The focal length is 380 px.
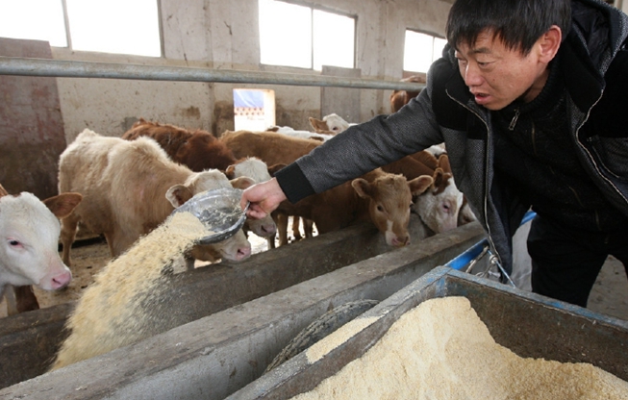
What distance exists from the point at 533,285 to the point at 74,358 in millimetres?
2345

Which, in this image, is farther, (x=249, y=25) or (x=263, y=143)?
(x=249, y=25)

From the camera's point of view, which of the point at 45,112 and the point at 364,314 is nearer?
the point at 364,314

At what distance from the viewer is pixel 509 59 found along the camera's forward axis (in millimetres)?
1205

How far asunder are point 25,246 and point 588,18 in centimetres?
317

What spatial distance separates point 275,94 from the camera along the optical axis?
33.4 ft

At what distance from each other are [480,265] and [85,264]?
420 cm

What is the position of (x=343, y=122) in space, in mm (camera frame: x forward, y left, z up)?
(8928, -695, 1823)

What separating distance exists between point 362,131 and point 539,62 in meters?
0.77

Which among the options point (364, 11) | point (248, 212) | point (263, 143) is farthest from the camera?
point (364, 11)

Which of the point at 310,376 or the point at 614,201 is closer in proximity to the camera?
the point at 310,376

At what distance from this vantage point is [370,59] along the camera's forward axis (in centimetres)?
1224

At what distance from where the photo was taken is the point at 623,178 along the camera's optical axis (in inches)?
54.1

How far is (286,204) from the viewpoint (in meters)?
4.08

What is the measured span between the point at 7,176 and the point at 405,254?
6580 millimetres

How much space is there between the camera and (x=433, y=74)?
1.65 metres

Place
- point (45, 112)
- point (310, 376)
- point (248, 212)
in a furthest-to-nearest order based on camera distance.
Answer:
point (45, 112) > point (248, 212) > point (310, 376)

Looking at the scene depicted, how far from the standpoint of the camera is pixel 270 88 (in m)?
10.0

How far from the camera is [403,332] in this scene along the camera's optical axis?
114cm

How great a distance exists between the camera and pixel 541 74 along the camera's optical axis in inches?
52.1

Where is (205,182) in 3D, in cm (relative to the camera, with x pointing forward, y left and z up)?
(279, 79, 13)

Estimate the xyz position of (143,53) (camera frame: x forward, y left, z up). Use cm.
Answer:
(760, 345, 298)

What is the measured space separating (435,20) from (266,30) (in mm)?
7706
